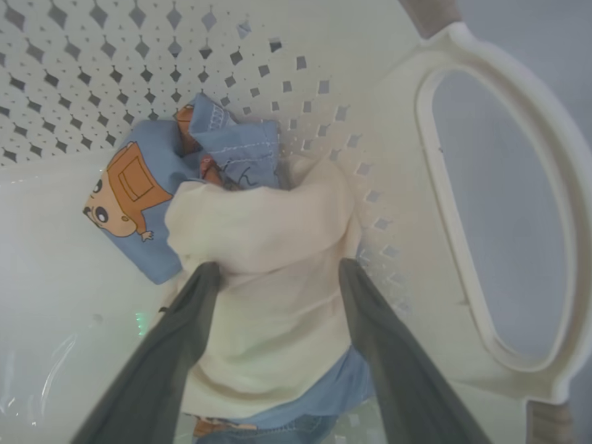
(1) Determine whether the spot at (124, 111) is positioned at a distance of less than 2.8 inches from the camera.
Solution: No.
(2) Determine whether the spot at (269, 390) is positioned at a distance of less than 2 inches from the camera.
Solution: No.
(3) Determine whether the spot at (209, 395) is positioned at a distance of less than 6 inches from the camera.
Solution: Yes.
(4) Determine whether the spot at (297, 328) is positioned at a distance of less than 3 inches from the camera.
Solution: No.
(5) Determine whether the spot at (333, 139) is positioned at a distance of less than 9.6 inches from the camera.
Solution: Yes.
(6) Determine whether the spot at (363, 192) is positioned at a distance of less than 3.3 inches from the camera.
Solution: No.
